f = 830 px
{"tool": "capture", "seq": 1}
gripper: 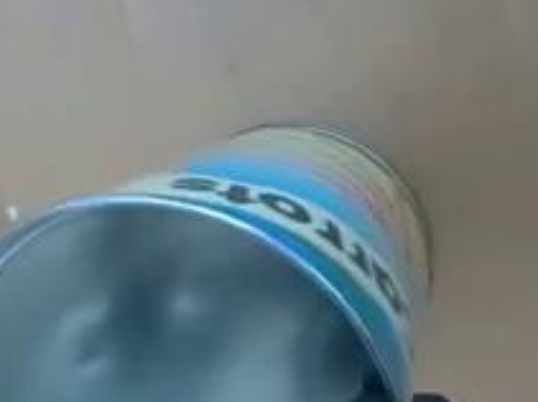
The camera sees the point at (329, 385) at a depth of 12.1 centimeters.
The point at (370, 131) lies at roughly 19.0 centimeters from the camera.
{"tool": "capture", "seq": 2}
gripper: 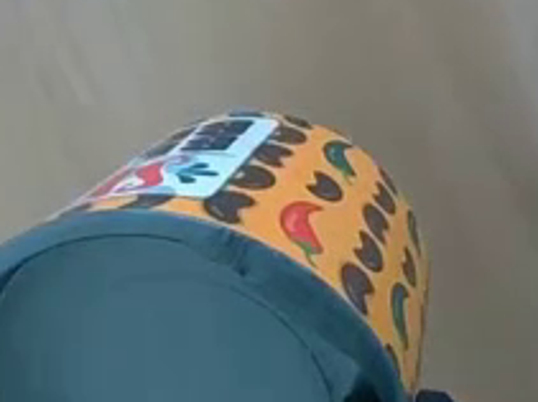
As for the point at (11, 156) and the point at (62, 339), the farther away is the point at (11, 156).
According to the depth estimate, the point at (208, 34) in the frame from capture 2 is 19.4 centimeters from the camera.
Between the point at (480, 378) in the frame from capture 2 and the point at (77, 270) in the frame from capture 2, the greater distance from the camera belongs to the point at (480, 378) in the frame from capture 2.
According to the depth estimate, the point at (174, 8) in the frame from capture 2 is 19.4 centimeters from the camera.
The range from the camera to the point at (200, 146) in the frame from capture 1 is 20.0 centimeters.
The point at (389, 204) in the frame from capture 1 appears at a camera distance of 15.9 centimeters.
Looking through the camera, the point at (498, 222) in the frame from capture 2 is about 19.7 centimeters away.
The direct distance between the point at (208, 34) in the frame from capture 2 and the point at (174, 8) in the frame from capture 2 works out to 0.9 centimeters.
